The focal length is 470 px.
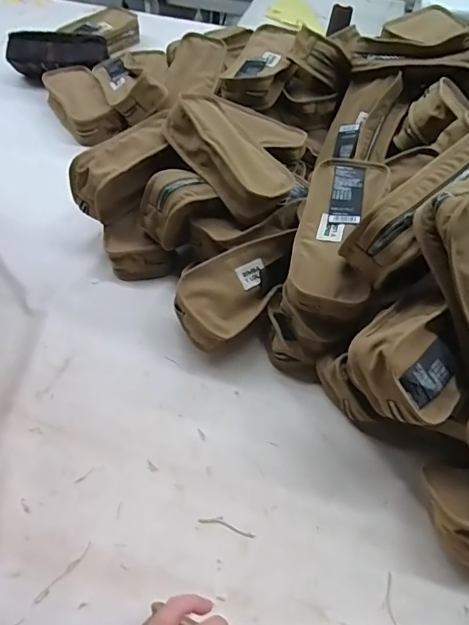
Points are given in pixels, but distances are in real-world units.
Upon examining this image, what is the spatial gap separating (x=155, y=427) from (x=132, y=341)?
0.12 m

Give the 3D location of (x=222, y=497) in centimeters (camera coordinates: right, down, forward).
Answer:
(-1.2, 18.3, 47.1)

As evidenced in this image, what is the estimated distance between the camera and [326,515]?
0.46 meters

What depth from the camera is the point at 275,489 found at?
0.48m

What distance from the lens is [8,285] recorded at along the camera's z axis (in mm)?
621

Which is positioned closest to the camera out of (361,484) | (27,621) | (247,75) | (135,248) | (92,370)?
(27,621)

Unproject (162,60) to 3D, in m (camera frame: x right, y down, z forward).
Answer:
(-0.147, -0.516, 0.970)

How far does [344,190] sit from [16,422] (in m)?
0.44

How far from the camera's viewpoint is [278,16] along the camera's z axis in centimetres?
150.3

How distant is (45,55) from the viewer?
897 millimetres

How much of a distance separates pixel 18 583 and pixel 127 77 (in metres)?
0.79

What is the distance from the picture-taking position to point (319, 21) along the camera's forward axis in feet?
4.79

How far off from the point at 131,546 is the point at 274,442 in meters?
0.17

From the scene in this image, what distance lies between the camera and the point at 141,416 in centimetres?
52.0

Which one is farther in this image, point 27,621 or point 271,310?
point 271,310

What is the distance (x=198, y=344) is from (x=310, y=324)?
12.8 centimetres

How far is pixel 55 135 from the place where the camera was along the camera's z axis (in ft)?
2.97

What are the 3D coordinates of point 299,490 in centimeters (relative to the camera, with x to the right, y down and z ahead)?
(6.5, 17.8, 47.5)

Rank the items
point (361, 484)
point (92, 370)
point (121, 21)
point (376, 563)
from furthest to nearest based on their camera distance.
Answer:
point (121, 21) → point (92, 370) → point (361, 484) → point (376, 563)

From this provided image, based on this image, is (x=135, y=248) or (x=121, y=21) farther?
(x=121, y=21)

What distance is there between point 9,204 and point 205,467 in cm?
53.2

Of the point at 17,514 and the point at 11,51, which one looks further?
the point at 11,51

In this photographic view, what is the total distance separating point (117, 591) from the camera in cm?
41.5
